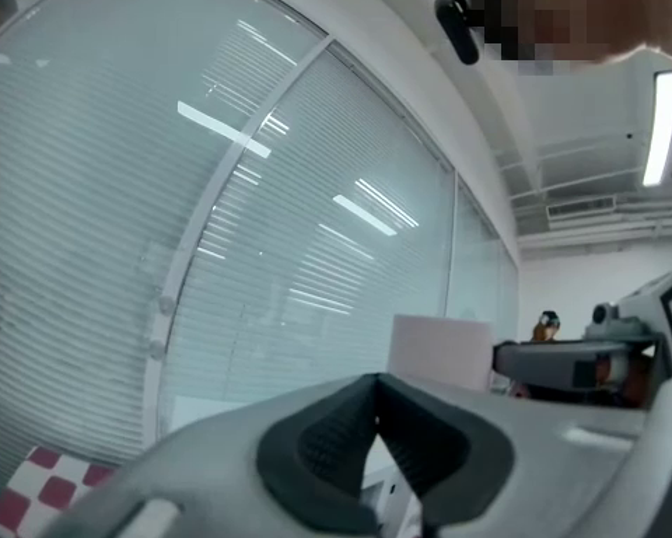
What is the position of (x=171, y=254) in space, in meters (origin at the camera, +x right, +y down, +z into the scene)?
(-0.347, -0.031, 0.395)

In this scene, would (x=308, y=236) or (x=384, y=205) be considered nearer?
(x=308, y=236)

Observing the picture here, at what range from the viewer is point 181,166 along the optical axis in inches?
16.10

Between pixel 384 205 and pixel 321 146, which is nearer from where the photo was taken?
pixel 321 146

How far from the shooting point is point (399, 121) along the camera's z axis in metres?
0.904

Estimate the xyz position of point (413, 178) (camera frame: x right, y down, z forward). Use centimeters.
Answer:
(36.0, -43.2, 91.2)

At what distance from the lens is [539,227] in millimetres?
2064

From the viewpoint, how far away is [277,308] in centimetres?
53.2

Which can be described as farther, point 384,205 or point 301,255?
point 384,205

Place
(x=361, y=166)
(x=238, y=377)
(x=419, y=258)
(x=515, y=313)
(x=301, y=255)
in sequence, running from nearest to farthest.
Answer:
(x=238, y=377) → (x=301, y=255) → (x=361, y=166) → (x=419, y=258) → (x=515, y=313)

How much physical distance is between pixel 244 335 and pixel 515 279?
2906mm

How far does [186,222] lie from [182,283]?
13.2cm

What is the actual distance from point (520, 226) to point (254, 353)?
337.2 cm

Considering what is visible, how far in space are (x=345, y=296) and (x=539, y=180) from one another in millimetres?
2705

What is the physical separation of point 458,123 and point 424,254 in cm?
127.5

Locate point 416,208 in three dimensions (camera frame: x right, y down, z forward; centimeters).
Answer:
(36.4, -28.3, 90.1)

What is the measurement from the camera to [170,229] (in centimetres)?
39.7

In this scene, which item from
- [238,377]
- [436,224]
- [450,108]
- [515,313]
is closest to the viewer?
[238,377]

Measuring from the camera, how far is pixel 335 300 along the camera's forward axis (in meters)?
0.631

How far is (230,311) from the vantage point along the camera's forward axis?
18.37 inches

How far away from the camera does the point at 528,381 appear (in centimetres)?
10.0

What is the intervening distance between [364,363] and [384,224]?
0.507m

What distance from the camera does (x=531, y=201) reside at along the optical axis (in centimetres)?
199.2
